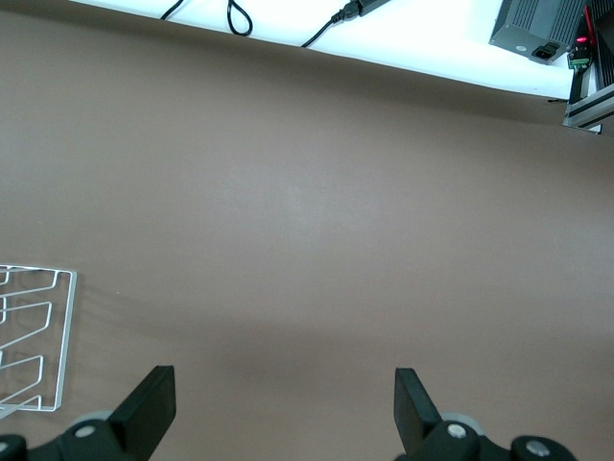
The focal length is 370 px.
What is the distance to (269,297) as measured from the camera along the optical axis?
0.622m

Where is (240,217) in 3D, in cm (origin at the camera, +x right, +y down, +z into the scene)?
(-11.7, -2.9, 62.3)

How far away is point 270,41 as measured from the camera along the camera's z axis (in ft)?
2.072

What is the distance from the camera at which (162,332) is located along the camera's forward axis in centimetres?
61.5

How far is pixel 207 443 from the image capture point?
61.2cm

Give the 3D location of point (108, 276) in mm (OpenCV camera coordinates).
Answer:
(-334, 69, 614)

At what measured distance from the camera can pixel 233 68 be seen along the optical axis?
2.062 feet

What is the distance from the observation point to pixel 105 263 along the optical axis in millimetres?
615

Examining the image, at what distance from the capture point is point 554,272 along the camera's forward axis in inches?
25.06

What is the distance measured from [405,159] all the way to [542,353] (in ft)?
1.337

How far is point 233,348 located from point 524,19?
71.7 centimetres

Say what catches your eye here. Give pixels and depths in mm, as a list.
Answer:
- rack (37, 336): 607 mm

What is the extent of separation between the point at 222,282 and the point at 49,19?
1.738ft

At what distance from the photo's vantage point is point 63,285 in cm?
61.0

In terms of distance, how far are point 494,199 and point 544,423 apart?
39.1 cm
